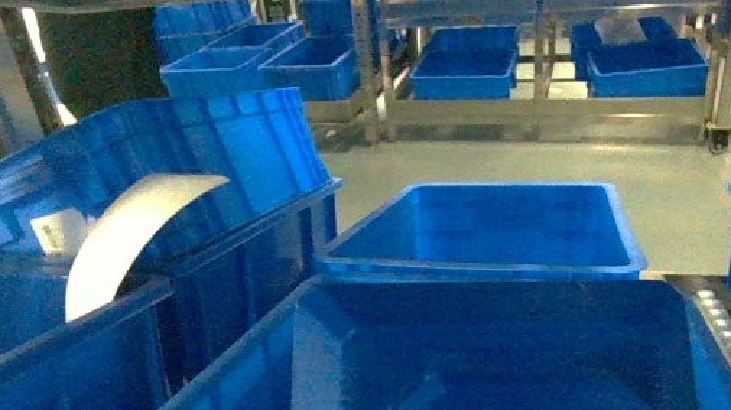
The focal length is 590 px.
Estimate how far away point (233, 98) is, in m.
0.745
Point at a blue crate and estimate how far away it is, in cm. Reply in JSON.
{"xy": [442, 230], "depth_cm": 97.1}
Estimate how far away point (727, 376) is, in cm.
34.6
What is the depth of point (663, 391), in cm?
6.3
